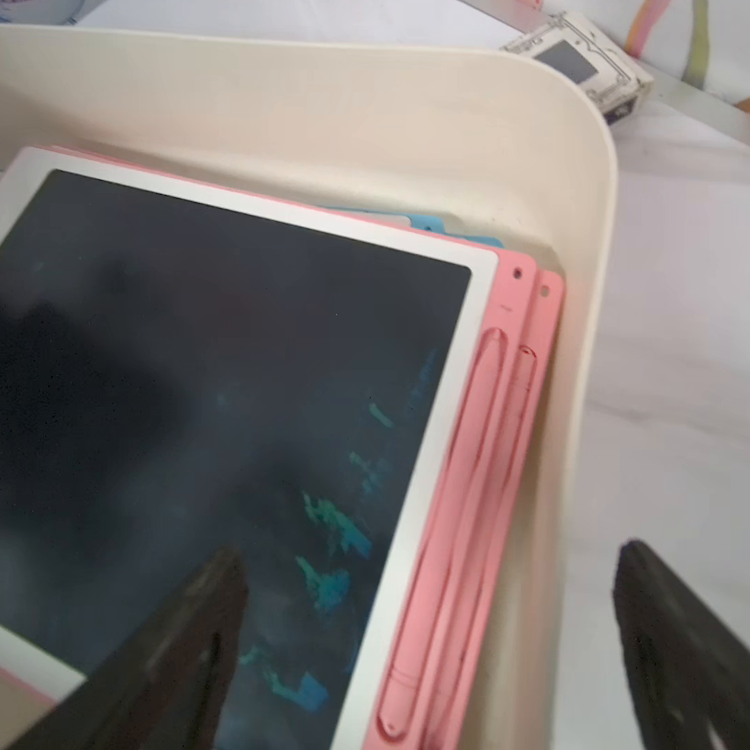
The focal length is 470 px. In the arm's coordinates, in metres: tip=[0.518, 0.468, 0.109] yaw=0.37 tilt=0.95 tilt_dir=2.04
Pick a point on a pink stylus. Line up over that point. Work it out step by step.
Pink stylus: at (434, 560)
Going straight down, the gripper lands at: (454, 579)
Gap right in the picture ≈ -0.006 m
Gap up in the picture ≈ 0.006 m
Picture right, in the arm's axes = (cos(yaw), sin(yaw)) = (cos(0.37), sin(0.37)) = (0.932, 0.362)
Picture up, in the arm's axes = (-sin(yaw), cos(yaw)) = (-0.362, 0.932)
Move = gap right × picture right + gap up × picture up = -0.006 × (0.932, 0.362) + 0.006 × (-0.362, 0.932) = (-0.008, 0.003) m
New position = tip + move = (0.518, 0.468) + (-0.008, 0.003) = (0.510, 0.471) m
Distance to move = √((-0.008)² + 0.003²) = 0.009 m
Lined up already (within 0.02 m)? 0.009 < 0.02, so yes
